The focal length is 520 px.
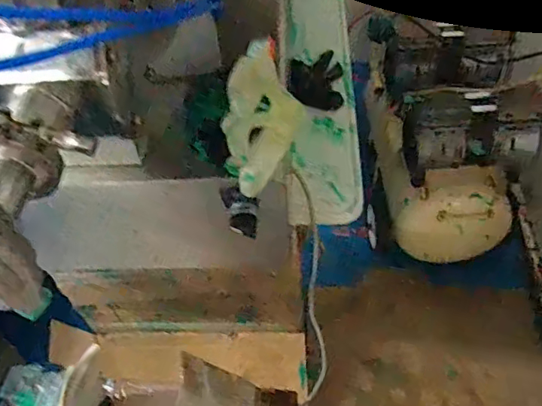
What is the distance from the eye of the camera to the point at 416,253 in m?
1.214

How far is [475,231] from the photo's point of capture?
3.897ft

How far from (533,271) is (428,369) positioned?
0.351 metres

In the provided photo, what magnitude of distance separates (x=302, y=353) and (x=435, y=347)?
15.65 inches

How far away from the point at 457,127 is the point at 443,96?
0.068m

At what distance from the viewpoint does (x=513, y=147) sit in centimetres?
105.4

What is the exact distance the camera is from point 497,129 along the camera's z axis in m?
1.027

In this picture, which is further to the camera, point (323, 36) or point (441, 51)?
point (441, 51)

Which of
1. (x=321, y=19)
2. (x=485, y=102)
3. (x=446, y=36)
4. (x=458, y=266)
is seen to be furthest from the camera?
(x=458, y=266)

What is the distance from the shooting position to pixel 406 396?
3.739 feet

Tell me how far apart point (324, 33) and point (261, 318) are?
1.868 feet

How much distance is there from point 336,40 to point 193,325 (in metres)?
0.624

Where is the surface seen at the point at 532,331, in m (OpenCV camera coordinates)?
(0.626, 0.307, 1.237)

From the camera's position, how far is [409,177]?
117.0 centimetres

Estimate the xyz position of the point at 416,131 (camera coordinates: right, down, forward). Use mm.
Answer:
(303, -149, 1074)

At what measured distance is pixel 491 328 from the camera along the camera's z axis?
126.2cm

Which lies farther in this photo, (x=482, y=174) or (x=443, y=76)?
(x=443, y=76)

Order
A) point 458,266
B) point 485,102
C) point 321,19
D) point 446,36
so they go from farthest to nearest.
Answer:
point 458,266, point 446,36, point 485,102, point 321,19

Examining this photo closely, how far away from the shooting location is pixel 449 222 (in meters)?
1.155

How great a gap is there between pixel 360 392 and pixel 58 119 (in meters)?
1.019

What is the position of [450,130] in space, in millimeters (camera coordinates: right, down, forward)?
(360, -146, 1036)

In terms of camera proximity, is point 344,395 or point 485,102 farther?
point 344,395

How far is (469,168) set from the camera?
3.554ft
